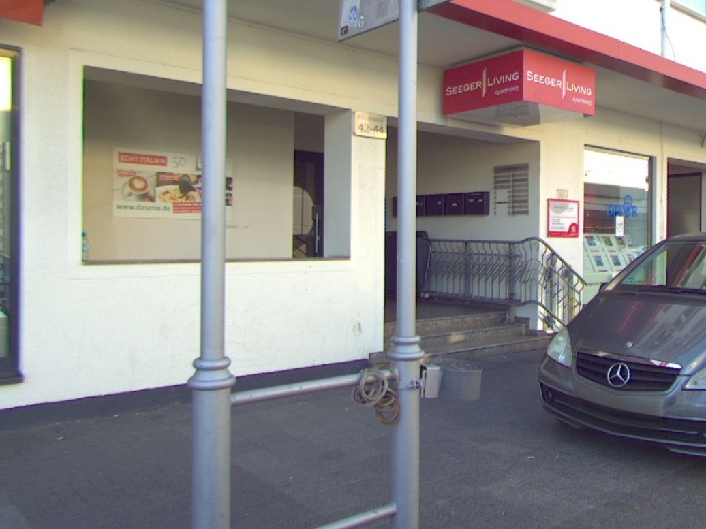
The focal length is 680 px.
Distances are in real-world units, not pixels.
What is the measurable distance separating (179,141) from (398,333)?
331 centimetres

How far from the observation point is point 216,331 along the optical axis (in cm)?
627

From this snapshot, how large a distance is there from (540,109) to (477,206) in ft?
8.64

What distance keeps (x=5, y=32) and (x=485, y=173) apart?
625 cm

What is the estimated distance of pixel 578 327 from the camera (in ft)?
16.3

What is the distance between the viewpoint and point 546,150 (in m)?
8.78

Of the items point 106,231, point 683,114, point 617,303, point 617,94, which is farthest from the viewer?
point 683,114

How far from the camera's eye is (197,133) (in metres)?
8.21

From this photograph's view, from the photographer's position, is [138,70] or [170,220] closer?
[138,70]

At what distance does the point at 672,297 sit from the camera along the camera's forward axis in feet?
15.3

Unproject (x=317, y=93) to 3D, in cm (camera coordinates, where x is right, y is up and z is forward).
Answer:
(-34, 163, 674)

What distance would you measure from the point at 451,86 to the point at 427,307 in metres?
3.13

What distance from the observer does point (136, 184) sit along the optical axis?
7.85m

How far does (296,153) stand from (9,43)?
5.77m

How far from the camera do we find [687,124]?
36.1 feet

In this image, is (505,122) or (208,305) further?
(505,122)

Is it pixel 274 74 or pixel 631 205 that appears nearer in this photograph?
pixel 274 74

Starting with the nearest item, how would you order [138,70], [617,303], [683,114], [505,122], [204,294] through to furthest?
[617,303] → [138,70] → [204,294] → [505,122] → [683,114]

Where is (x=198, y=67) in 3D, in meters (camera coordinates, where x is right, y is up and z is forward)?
(-1.32, 1.66, 6.04)

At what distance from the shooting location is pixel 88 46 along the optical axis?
5561 millimetres

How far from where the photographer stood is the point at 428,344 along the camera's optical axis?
796 centimetres

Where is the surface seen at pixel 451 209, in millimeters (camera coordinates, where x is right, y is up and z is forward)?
(1501, 805, 10115)

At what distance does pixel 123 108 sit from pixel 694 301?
6.14 meters
